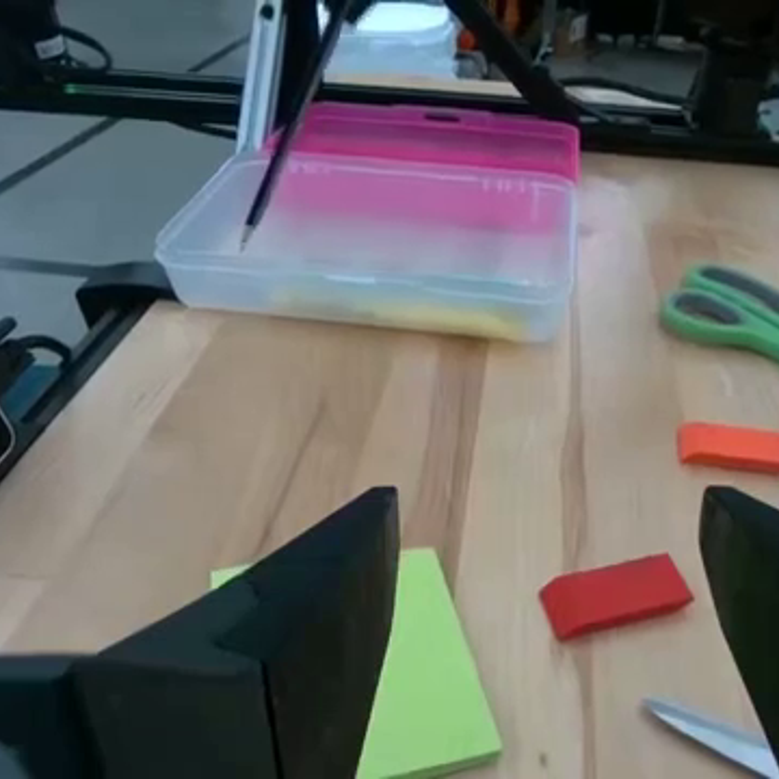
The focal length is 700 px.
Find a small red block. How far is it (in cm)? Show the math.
Location: (600, 598)
Edges: (546, 612), (680, 577)
Size in the image = sqrt((680 - 546)^2 + (612 - 577)^2) = 138 px
Real size: about 4.9 cm
Depth = focal length * real size / size in the image = 700 * 4.9 / 138 = 24.9 cm
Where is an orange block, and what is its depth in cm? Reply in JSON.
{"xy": [754, 451], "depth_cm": 29.7}
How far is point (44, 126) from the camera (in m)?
2.757
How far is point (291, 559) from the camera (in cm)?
7.9
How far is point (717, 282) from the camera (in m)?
0.406
